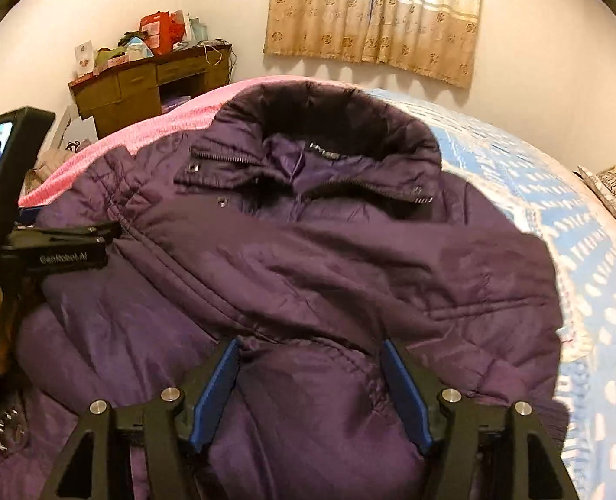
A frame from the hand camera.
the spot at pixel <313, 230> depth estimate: 14.4 cm.
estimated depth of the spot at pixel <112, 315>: 12.1 cm.
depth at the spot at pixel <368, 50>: 126.4 cm.
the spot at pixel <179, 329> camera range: 11.9 cm.
